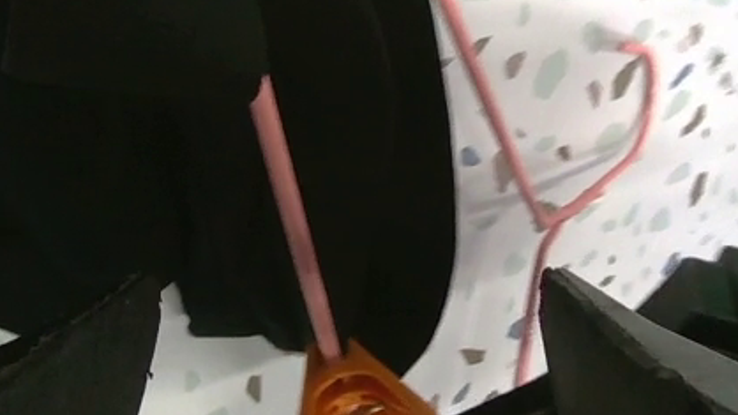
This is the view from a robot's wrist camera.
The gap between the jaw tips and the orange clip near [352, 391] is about 3 cm.
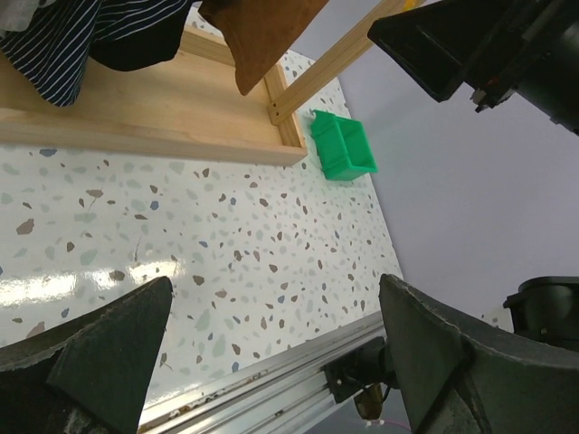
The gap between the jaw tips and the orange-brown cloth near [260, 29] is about 33 cm.
